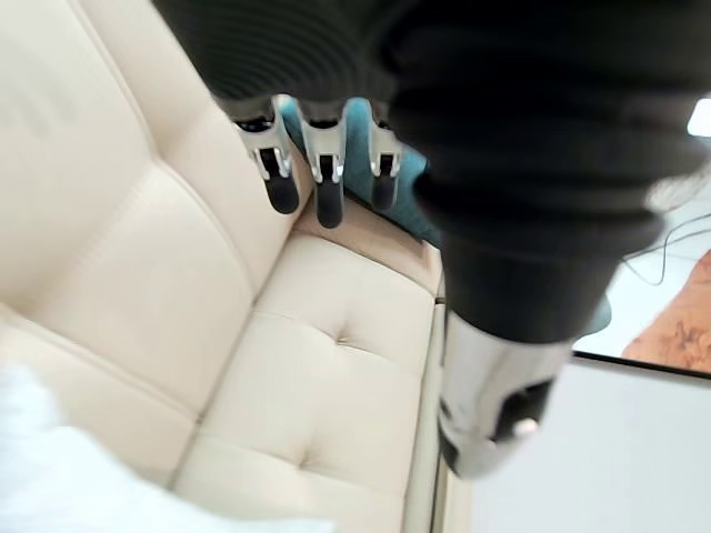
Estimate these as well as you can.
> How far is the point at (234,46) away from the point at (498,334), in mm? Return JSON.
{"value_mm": 74}
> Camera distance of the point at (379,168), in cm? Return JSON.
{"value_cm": 17}
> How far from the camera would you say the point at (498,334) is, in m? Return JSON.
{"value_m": 0.06}
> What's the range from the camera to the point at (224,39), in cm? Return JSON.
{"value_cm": 6}
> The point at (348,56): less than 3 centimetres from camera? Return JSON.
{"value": false}
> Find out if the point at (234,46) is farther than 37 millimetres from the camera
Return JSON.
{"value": true}
